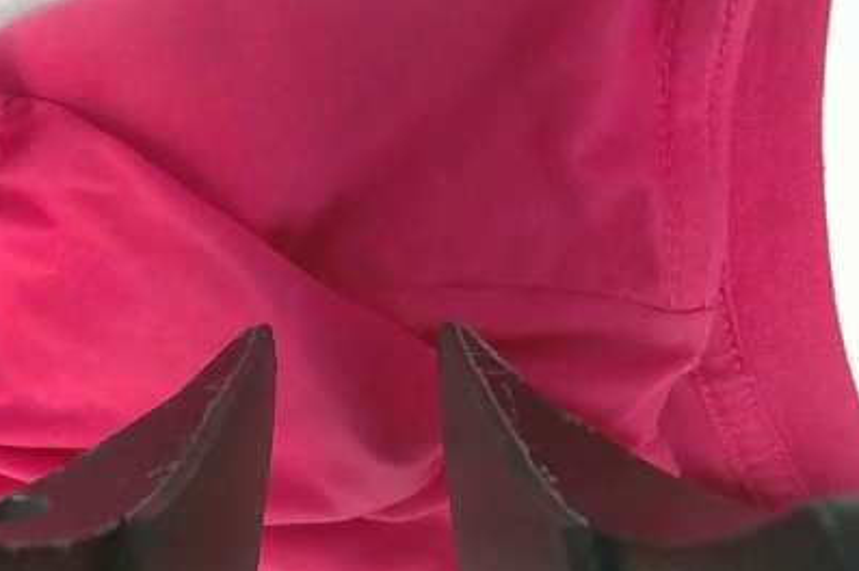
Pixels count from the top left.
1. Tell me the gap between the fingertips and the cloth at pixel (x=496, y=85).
52 millimetres
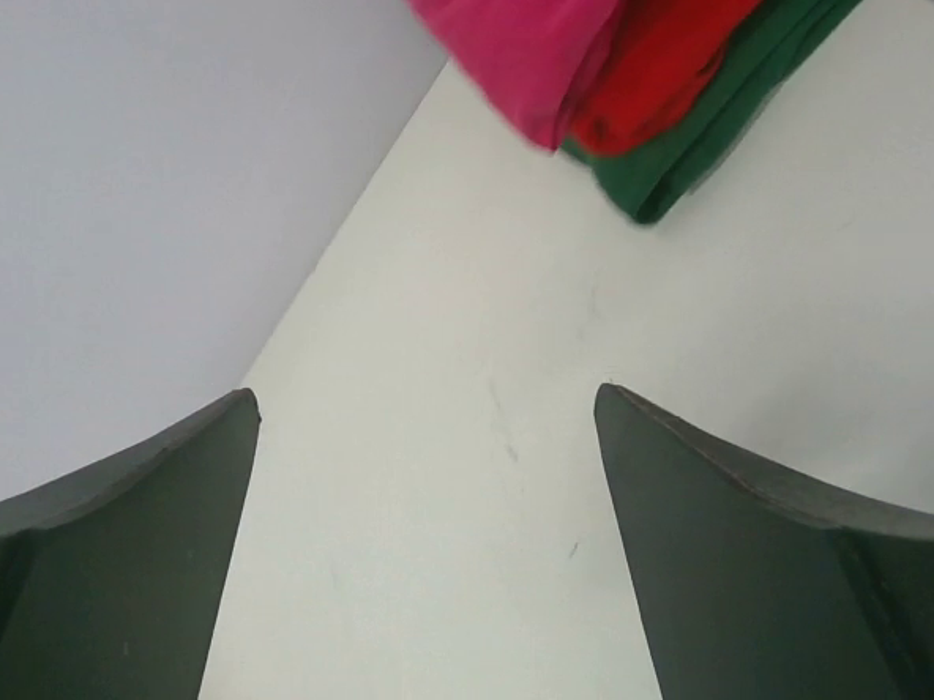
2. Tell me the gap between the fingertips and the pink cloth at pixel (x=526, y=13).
230 millimetres
